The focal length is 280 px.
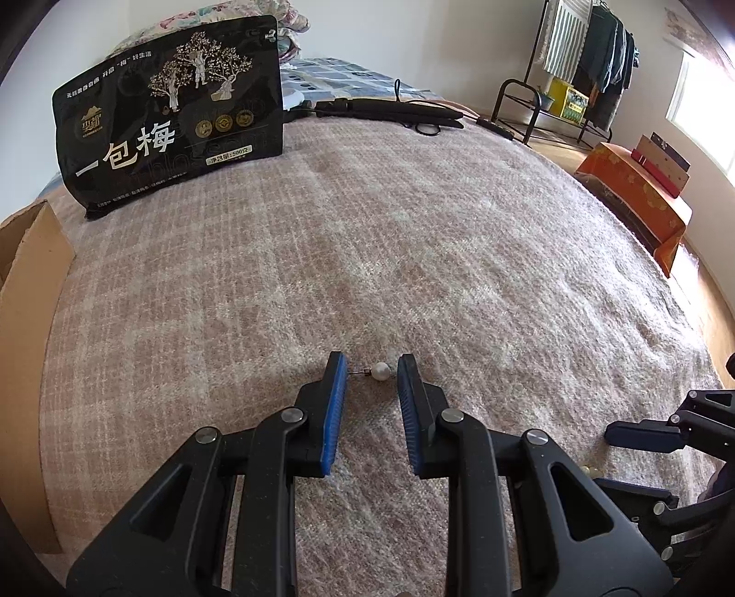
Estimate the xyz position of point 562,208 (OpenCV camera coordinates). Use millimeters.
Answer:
(213, -90, 249)

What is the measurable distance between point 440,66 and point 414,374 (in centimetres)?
195.0

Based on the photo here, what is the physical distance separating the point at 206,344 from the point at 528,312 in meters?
0.18

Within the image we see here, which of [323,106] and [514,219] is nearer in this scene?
[514,219]

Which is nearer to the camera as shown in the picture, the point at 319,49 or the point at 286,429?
the point at 286,429

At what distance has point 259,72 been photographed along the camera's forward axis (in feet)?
0.61

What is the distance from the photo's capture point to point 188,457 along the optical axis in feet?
0.18

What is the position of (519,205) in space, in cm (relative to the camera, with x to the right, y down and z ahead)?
(14.5, -8.1, 23.7)

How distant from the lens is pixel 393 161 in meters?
0.26

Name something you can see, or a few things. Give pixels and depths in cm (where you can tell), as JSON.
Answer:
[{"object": "pinkish checked blanket", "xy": [414, 258], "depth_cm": 17.5}, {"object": "cardboard box", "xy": [27, 320]}, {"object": "long black hair straightener", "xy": [396, 113], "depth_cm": 33.9}, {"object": "small pearl earring", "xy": [380, 370], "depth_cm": 12.7}, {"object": "black snack bag", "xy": [170, 115], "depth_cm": 17.0}]

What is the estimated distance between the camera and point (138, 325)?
0.12 meters

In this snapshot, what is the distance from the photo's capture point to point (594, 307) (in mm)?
167

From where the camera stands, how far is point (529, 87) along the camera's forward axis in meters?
1.16

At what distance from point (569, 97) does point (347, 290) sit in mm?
2252

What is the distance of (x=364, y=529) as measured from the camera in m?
0.08

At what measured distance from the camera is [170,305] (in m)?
0.13

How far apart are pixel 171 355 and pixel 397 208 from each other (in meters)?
0.18

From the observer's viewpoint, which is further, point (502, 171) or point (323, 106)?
point (323, 106)
